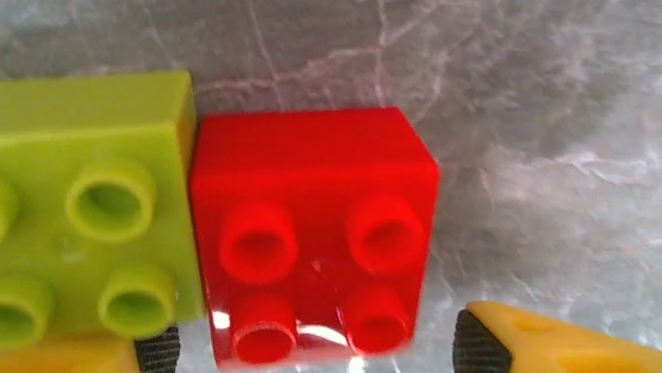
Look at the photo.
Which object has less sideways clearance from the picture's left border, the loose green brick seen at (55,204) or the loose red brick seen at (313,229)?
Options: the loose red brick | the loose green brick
the loose green brick
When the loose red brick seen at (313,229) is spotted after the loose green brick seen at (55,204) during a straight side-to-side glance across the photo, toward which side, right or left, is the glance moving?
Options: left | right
right
